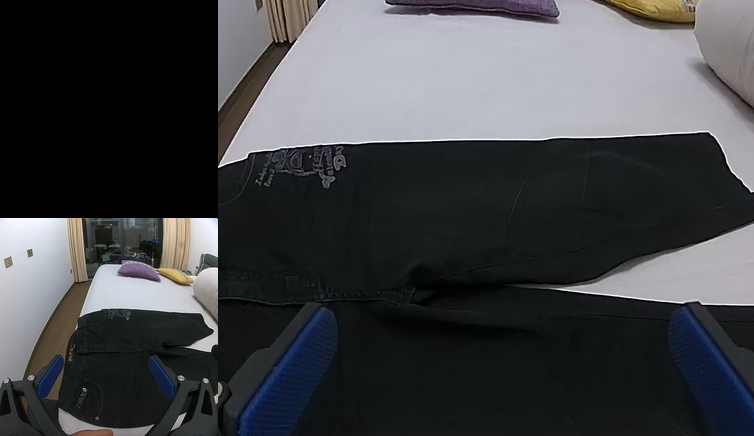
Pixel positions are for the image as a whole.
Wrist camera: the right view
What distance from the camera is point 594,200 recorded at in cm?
43.3

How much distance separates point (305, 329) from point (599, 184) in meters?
0.40

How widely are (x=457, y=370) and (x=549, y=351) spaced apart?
0.08 m

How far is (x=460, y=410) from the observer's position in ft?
0.93

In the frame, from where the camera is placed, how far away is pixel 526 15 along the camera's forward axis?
82.4cm

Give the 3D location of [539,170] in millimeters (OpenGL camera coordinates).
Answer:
(61, 53, -463)

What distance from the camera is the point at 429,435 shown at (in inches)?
10.57

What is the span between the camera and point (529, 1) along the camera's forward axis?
0.81 metres

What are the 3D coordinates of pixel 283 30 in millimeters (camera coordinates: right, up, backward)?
(-1320, 1177, -2189)

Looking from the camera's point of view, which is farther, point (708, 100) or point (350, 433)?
point (708, 100)

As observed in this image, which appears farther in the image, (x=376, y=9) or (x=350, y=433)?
(x=376, y=9)

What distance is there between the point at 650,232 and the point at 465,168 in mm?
218

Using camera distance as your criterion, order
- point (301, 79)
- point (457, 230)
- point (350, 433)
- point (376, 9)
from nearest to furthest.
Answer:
point (350, 433)
point (457, 230)
point (301, 79)
point (376, 9)

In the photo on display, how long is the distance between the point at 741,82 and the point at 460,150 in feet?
1.72

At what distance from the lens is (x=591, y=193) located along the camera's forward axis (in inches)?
17.31

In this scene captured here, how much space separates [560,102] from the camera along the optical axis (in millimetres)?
578

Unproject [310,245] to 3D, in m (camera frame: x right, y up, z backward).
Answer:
(-0.172, -0.029, -0.374)

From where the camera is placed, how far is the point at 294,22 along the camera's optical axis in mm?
2170

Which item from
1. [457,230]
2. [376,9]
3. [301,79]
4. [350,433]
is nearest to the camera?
[350,433]

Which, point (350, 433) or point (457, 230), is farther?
point (457, 230)

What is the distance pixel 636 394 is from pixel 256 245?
0.37 meters

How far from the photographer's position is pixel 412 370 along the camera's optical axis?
0.995 ft

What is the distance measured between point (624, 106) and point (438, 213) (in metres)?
0.35
